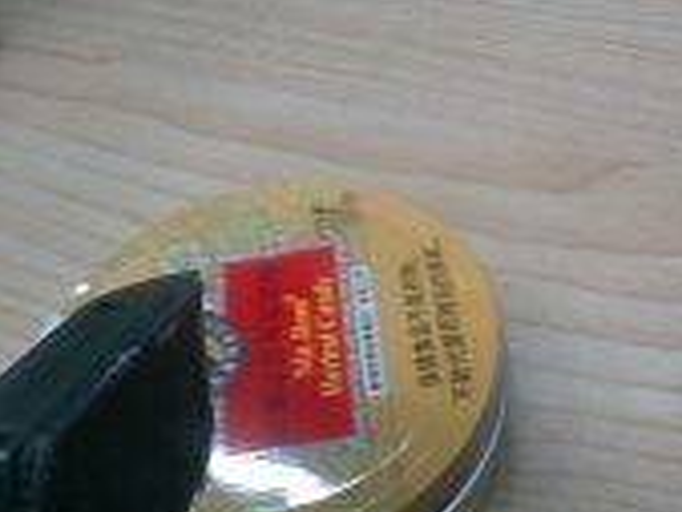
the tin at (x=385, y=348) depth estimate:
0.129 m
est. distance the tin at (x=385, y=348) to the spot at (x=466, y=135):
0.080 m
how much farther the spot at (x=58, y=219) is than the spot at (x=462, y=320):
0.068 m
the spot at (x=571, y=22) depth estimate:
0.217 m
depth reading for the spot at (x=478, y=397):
0.121 m
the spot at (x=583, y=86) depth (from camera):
0.200 m
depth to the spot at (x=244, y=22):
0.240 m
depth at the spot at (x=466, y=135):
0.194 m
